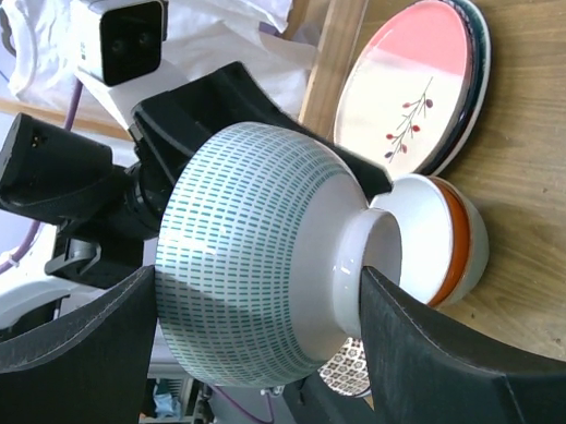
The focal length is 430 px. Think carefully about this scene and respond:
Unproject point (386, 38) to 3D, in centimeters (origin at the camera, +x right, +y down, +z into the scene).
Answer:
(12.1, -20.3, 50.3)

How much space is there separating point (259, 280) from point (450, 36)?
37.0 cm

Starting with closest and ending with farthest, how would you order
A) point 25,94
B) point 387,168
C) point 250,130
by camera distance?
point 250,130
point 387,168
point 25,94

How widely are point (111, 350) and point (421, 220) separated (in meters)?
0.312

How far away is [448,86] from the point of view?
1.296 feet

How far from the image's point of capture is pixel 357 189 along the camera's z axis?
0.165 meters

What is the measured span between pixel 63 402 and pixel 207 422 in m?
1.006

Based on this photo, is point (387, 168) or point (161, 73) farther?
point (387, 168)

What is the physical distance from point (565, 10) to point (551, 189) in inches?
5.77

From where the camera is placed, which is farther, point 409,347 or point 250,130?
point 250,130

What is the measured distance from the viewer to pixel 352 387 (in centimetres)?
41.4

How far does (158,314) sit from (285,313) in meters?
0.040

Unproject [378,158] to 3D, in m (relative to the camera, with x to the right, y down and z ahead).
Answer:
(0.105, -0.058, 0.471)

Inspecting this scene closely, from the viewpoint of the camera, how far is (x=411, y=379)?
0.083 metres

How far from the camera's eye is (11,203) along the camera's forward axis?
10.07 inches

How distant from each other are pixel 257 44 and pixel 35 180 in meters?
0.379

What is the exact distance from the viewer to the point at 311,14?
0.783 m

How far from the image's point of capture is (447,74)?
400mm

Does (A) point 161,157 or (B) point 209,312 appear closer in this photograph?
(B) point 209,312

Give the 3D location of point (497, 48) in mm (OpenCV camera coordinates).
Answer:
(202, -153, 403)

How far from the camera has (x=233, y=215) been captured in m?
0.134

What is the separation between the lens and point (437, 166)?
1.321 feet

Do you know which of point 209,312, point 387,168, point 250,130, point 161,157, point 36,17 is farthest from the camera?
point 36,17
